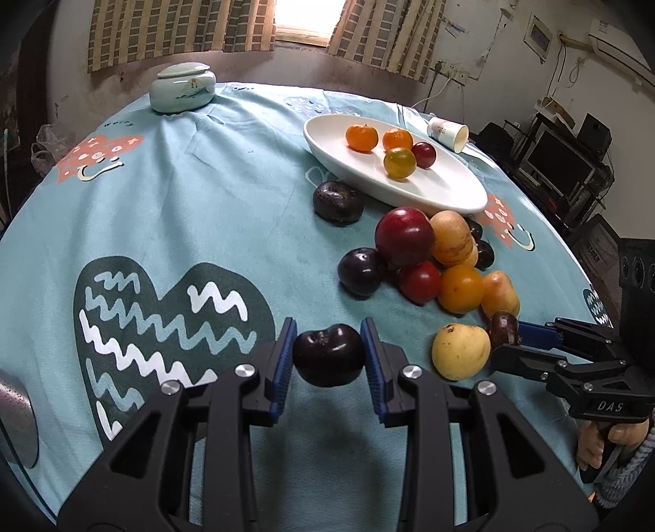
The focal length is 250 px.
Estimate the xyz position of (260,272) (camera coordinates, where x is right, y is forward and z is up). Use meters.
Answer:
(-0.045, 0.166, -0.009)

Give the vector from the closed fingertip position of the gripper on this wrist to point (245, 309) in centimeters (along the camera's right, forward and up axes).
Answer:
(-4.9, 1.4, 0.4)

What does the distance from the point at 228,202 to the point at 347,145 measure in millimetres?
203

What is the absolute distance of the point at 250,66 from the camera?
2.620 feet

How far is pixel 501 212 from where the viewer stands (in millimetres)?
335

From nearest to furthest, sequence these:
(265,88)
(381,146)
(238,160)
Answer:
(238,160) < (381,146) < (265,88)

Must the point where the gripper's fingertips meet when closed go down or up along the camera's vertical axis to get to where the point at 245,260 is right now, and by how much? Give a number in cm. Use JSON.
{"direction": "up", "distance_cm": 3.4}

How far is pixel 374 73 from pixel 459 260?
1134 millimetres

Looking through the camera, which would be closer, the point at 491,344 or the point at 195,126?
the point at 491,344

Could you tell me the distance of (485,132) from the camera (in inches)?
40.33

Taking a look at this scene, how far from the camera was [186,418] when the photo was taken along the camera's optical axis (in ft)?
0.20

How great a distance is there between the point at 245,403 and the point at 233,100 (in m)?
0.51

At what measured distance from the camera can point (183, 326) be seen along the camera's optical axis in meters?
0.13

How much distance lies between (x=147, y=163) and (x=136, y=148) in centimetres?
6.5

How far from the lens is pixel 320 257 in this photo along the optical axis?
189 mm

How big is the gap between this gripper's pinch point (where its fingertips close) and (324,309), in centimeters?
2.9

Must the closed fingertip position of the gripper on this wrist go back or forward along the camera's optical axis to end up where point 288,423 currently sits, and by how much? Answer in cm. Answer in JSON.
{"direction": "back", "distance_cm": 2.5}

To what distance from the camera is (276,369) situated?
8.2 centimetres

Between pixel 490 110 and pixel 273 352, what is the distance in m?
1.65

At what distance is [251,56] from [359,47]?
1.454 ft

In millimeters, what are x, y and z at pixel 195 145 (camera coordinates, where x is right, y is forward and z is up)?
(-164, 261, 141)

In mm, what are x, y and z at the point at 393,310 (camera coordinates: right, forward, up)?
(46, 169, -36)

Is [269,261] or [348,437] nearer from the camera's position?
[348,437]

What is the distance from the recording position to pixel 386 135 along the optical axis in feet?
1.08

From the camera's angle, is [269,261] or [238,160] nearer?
[269,261]

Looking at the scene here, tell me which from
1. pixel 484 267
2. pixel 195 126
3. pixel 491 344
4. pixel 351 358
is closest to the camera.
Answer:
pixel 351 358

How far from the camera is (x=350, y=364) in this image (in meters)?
0.10
